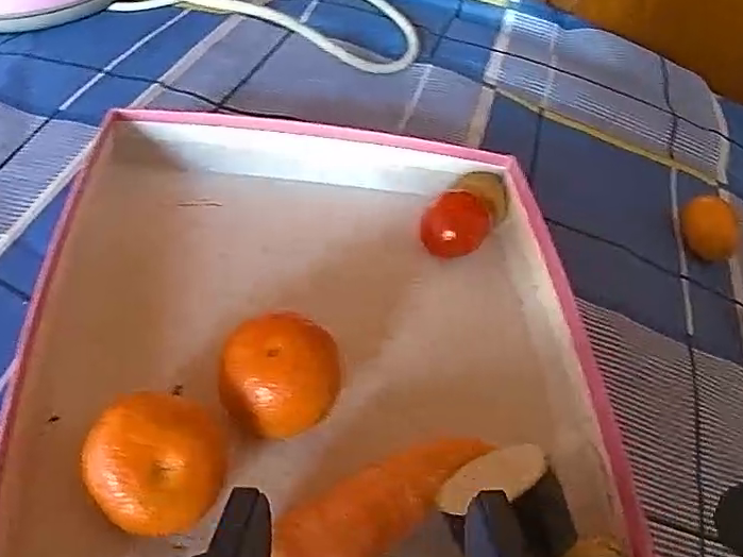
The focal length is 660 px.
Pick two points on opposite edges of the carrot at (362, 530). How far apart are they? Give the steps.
Real size ≈ 2.4 cm
Edge pixels: (323, 493), (386, 552)
Size in pixels = sqrt((386 - 323)^2 + (552 - 493)^2) = 86 px
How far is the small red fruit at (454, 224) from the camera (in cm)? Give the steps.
Real size ≈ 3.3 cm
Edge pixels: (428, 251), (481, 198)
Size in pixels = sqrt((481 - 428)^2 + (251 - 198)^2) = 75 px
Depth = focal length * real size / size in pixels = 660 * 3.3 / 75 = 29.0 cm
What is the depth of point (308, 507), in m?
0.174
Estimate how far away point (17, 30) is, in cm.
36.1
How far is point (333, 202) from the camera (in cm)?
29.2
